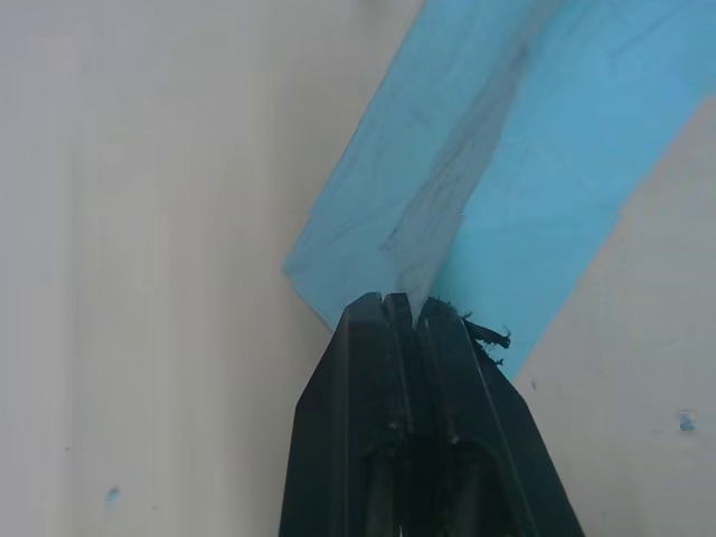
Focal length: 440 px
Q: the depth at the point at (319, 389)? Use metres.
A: 0.065 metres
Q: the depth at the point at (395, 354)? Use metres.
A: 0.068 metres
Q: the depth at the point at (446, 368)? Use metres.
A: 0.065 metres
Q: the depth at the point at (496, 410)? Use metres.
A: 0.062 metres
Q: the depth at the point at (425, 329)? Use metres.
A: 0.073 metres
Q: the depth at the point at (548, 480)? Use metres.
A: 0.057 metres
